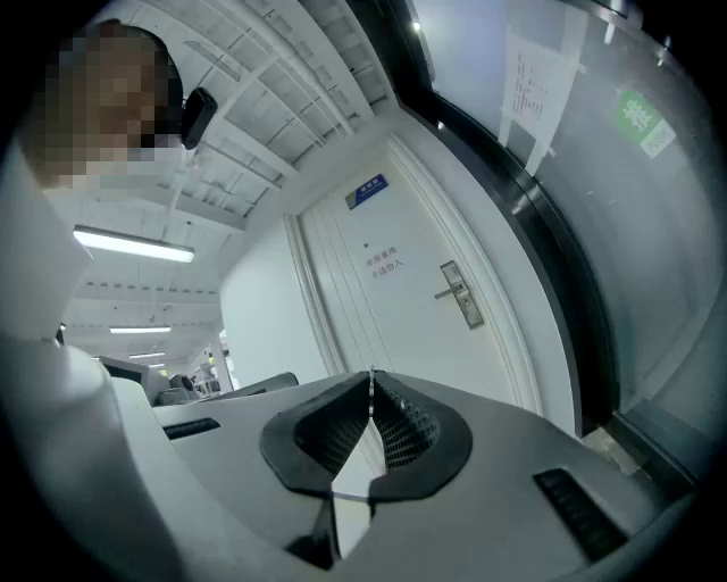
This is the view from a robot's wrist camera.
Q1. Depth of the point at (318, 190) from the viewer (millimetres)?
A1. Roughly 1153 mm from the viewpoint.

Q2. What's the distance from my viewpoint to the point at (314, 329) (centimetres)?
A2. Maybe 98.3 cm.

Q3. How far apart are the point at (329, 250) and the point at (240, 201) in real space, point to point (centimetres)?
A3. About 133.2 cm.

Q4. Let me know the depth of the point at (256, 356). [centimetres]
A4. I'd estimate 124.0 cm.

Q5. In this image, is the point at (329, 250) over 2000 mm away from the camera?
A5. no

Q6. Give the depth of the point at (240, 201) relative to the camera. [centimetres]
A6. 144.3 cm, roughly.

